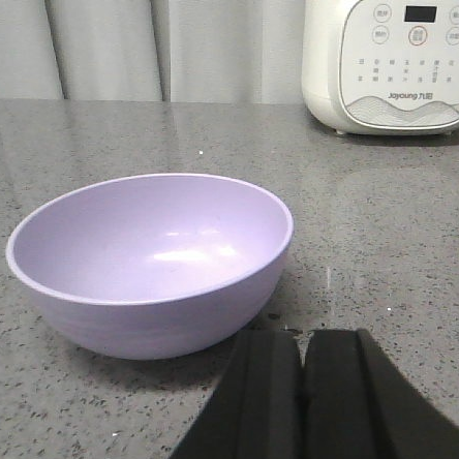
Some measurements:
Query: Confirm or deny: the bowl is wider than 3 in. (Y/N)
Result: Y
